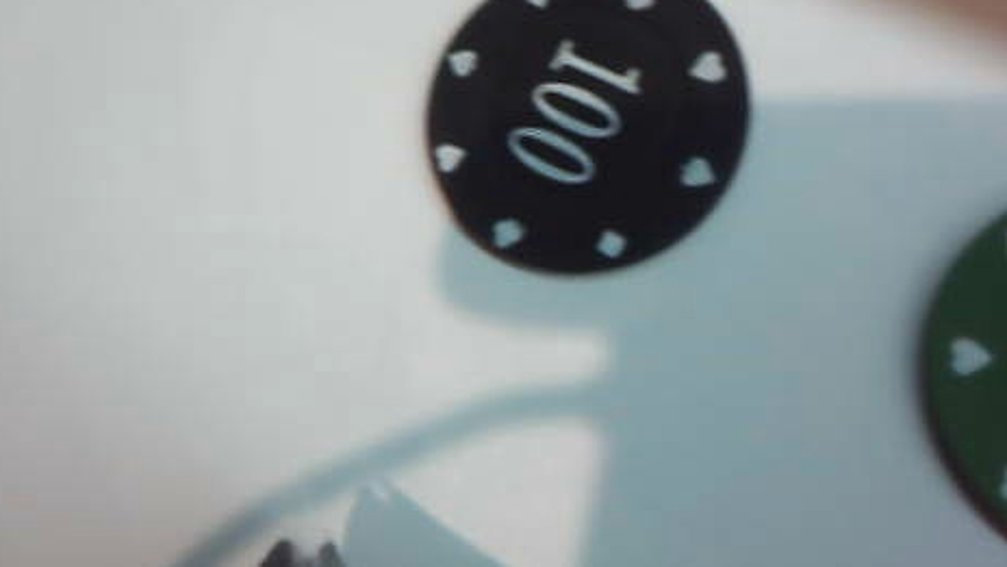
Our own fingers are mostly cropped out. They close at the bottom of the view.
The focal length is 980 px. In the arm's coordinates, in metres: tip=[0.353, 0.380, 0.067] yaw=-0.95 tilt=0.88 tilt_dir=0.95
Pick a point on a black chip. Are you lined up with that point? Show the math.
Black chip: pixel (589, 109)
Spot straight below the gripper: (394, 525)
Error right in the image: about 0.025 m
Error up in the image: about 0.047 m
Image right, in the arm's axes = (cos(yaw), sin(yaw)) = (cos(-0.95), sin(-0.95)) = (0.582, -0.813)
Image up, in the arm's axes = (-sin(yaw), cos(yaw)) = (0.813, 0.582)
Move = error right * image right + error up * image up = 0.025 * (0.582, -0.813) + 0.047 * (0.813, 0.582) = (0.053, 0.007) m
Target = tip + move = (0.353, 0.380) + (0.053, 0.007) = (0.406, 0.387) m
Length of the move = sqrt(0.053^2 + 0.007^2) = 0.053 m
Lined up (within 0.02 m)? 0.053 >= 0.02, so no
